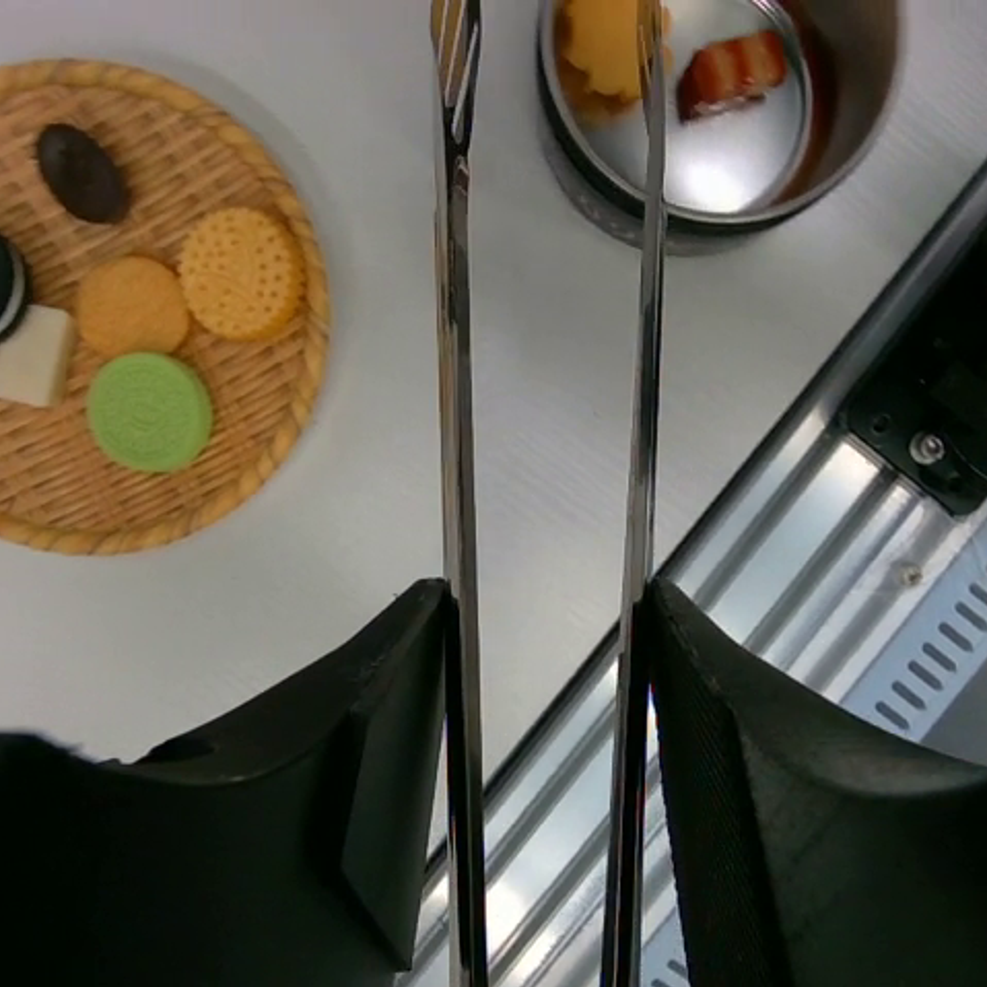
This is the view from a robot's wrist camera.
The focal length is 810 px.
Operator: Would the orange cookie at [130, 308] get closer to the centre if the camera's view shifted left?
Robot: yes
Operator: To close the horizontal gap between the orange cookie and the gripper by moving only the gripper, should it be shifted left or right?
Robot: left
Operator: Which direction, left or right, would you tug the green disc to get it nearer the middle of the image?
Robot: right
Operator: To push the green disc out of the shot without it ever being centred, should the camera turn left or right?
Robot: right
